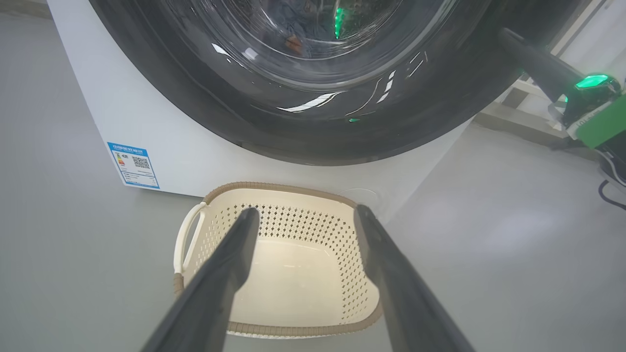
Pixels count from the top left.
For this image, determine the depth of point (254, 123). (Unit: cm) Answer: 31.8 centimeters
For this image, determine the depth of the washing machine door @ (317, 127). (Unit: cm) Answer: 32.0 centimeters
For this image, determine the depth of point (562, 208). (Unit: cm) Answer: 91.5 centimeters
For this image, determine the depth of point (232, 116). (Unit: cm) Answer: 31.0 centimeters
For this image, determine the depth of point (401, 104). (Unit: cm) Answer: 29.7 centimeters
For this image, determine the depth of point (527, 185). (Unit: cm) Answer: 97.0 centimeters
